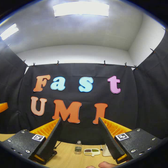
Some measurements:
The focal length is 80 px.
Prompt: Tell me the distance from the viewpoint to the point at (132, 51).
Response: 229.8 cm

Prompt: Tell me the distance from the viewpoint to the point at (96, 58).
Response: 225.9 cm

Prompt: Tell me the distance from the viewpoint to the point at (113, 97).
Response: 89.9 cm

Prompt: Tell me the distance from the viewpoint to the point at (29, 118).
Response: 73.7 cm

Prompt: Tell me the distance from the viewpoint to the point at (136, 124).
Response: 68.2 cm

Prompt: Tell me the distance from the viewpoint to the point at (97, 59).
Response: 226.6 cm

